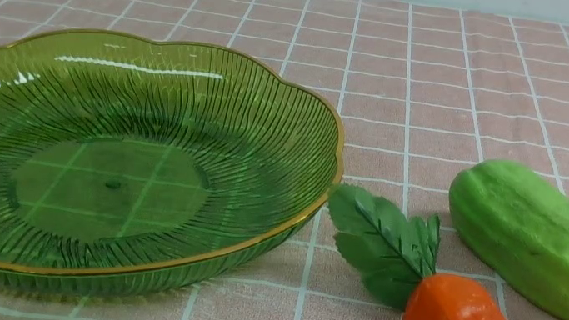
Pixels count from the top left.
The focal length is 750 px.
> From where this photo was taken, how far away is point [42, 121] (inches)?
18.0 inches.
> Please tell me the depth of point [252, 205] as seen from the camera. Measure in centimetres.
41.5 centimetres.
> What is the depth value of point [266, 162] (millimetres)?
449 millimetres.
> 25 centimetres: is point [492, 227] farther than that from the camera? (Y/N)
Y.
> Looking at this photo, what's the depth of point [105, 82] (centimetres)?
47.9 centimetres.
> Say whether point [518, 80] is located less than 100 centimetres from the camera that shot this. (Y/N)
Y.
